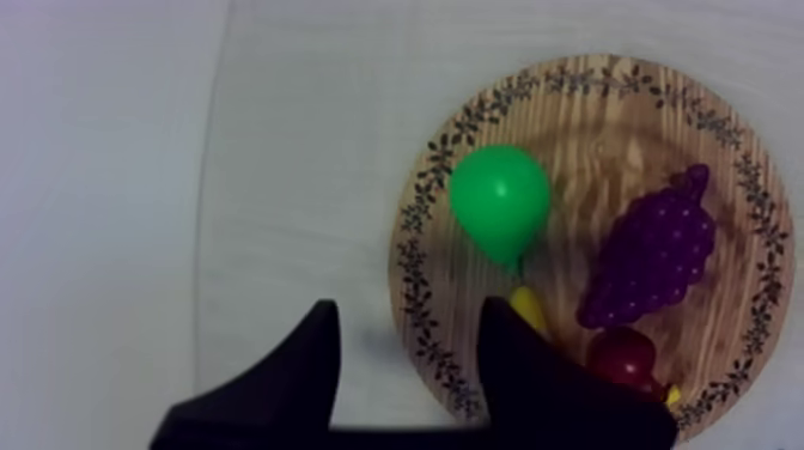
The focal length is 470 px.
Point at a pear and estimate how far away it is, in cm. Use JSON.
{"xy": [501, 201], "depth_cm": 30.5}
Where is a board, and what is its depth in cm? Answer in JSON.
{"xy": [585, 131], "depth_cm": 33.3}
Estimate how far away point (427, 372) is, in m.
0.380
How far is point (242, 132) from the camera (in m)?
0.453
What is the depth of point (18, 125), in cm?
26.4
